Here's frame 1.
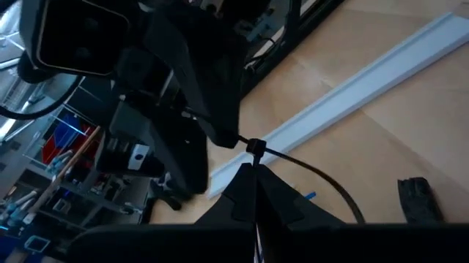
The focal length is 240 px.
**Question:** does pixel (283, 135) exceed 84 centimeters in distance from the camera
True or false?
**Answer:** False

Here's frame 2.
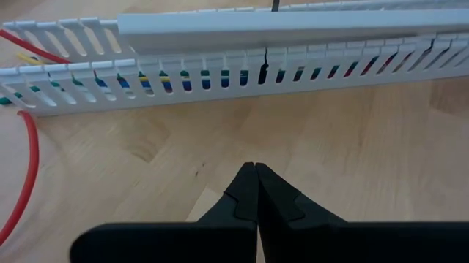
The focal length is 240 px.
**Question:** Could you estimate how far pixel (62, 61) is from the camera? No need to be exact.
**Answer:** 19 centimeters

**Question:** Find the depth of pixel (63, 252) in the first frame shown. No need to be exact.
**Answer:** 302 centimeters

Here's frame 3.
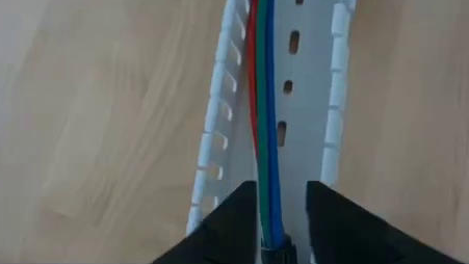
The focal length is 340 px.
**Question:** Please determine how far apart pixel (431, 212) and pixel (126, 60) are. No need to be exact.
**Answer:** 19 centimeters

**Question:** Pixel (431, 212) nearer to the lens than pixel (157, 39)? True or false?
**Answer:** True

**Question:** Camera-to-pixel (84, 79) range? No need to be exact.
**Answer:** 21 centimeters

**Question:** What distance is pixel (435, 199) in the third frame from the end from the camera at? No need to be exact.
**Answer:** 17 centimeters

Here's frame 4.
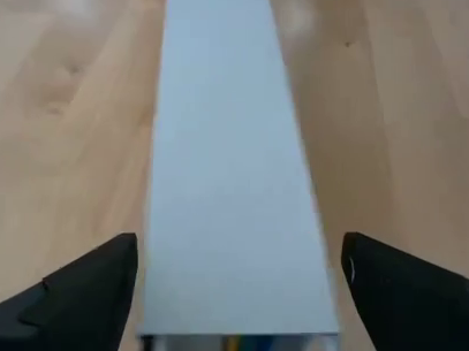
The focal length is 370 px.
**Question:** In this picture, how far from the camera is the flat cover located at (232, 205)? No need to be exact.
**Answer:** 11 centimeters

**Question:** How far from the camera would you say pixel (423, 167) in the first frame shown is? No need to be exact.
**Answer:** 19 centimeters

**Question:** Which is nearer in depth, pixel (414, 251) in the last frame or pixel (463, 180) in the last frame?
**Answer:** Pixel (414, 251) in the last frame

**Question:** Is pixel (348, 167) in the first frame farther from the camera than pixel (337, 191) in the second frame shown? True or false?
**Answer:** True

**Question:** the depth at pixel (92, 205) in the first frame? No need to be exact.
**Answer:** 311 centimeters

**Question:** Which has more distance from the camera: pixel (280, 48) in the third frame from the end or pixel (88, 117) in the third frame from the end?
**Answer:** Pixel (88, 117) in the third frame from the end

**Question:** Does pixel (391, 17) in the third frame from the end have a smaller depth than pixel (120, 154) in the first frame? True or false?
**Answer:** True

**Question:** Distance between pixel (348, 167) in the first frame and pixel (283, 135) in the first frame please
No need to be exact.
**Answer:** 12 centimeters

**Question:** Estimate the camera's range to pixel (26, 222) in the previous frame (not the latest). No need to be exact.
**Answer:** 20 centimeters

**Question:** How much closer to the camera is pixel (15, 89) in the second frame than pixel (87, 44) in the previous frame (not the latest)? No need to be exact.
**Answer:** 6 centimeters

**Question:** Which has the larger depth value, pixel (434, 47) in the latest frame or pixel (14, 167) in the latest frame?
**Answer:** Pixel (434, 47) in the latest frame

